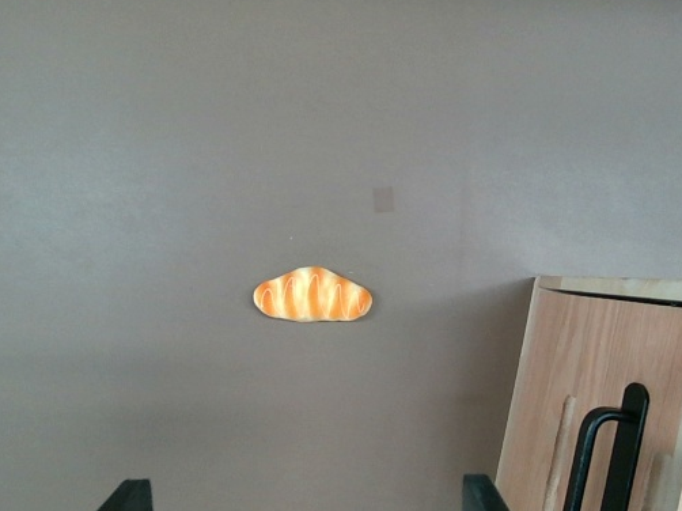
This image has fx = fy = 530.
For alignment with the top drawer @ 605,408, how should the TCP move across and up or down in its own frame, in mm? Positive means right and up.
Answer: [197, -63]
